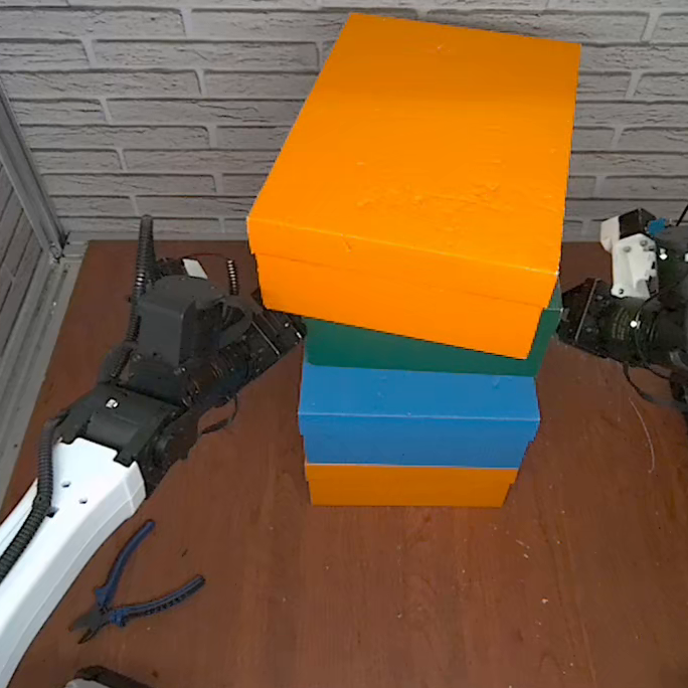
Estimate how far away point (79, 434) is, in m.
0.53
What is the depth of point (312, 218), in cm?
58.4
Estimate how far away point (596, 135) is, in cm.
112.4
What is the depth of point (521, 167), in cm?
63.1
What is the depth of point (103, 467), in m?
0.51
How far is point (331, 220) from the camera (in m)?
0.58
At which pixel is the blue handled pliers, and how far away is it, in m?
(88, 627), 0.831 m
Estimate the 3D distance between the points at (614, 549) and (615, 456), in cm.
13.3
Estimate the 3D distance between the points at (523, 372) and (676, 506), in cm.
34.6
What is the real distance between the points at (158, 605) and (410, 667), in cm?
29.8
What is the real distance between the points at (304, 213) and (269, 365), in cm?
17.0
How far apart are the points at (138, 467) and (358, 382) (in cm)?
29.3
